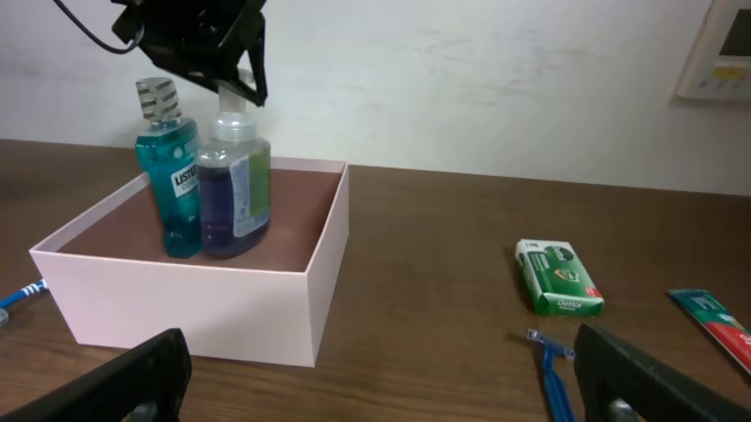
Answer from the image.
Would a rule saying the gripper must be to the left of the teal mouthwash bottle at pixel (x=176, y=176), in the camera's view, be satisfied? No
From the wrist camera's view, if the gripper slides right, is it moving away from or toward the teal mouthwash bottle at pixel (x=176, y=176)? Away from
